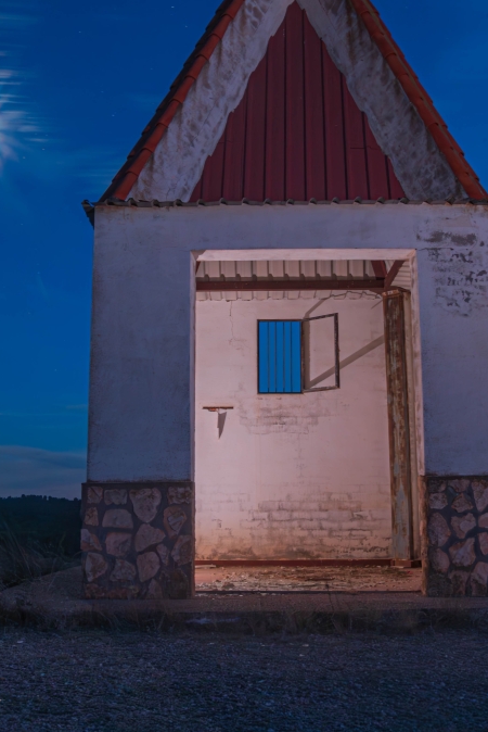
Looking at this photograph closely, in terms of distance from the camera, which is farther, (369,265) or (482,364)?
(369,265)

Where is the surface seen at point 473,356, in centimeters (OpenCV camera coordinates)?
(238, -10, 760)

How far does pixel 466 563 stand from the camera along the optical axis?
7282 mm

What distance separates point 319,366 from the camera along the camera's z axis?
13.3 metres

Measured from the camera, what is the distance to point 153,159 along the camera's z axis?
8.10 m

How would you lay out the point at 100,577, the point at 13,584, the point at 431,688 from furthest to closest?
the point at 13,584
the point at 100,577
the point at 431,688

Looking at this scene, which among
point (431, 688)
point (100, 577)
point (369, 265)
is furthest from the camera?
point (369, 265)

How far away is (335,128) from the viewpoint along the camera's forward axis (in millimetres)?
8612

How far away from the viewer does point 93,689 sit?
4.57 m

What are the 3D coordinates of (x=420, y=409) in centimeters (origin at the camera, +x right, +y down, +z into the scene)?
(183, 45, 761)

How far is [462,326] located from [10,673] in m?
5.35

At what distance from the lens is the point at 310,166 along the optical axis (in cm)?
827

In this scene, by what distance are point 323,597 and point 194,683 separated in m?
2.78

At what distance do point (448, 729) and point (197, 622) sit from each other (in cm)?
304

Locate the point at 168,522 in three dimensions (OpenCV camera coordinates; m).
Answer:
(-0.76, 1.57, 7.29)

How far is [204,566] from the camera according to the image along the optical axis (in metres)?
12.5

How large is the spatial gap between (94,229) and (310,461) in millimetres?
6769

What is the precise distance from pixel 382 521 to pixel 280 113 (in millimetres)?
7383

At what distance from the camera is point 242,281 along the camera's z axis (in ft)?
41.8

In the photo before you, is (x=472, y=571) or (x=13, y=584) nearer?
(x=472, y=571)

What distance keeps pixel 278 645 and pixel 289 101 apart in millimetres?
6239

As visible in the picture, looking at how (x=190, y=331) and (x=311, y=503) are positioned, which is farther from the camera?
(x=311, y=503)

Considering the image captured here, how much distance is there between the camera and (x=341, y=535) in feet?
42.2
